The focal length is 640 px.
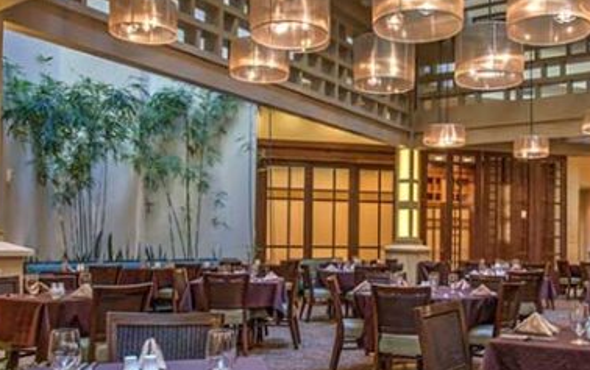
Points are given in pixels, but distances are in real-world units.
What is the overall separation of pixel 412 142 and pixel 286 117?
2.49 m

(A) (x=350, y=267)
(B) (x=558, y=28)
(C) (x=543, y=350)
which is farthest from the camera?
(A) (x=350, y=267)

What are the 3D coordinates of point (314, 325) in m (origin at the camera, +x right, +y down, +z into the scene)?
(0.28, 1.89, 8.55)

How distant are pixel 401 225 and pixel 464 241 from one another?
1595 millimetres

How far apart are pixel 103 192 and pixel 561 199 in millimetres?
8837

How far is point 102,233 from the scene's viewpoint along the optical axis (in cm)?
1013

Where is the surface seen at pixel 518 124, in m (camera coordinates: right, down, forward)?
(3.66, -1.00, 10.06)

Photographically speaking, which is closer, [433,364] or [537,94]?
[433,364]

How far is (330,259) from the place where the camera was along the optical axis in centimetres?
1165

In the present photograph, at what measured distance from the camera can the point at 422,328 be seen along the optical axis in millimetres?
2923

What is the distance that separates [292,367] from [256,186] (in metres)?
6.21

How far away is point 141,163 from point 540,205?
7.75 m

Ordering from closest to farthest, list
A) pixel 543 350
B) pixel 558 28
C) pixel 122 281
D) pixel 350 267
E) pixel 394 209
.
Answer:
pixel 543 350 → pixel 558 28 → pixel 122 281 → pixel 350 267 → pixel 394 209

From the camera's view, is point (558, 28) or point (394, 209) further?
point (394, 209)

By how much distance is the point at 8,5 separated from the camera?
19.1ft

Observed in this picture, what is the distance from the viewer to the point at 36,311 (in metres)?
4.75

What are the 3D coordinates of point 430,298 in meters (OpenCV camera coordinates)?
(1.01, 0.85, 4.62)

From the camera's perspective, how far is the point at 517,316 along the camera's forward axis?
585 cm

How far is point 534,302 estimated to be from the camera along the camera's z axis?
6.74 m

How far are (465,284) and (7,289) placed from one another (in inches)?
153

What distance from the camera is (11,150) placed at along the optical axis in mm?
9323

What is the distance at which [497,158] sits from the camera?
12183mm

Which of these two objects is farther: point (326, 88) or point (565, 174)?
point (565, 174)
